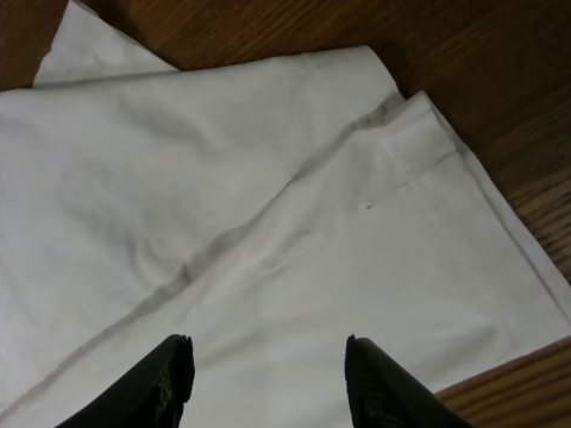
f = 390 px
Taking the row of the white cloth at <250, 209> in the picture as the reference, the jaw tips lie below it.
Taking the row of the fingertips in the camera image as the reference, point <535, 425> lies below it.
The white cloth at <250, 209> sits 12 centimeters from the gripper's fingertips.
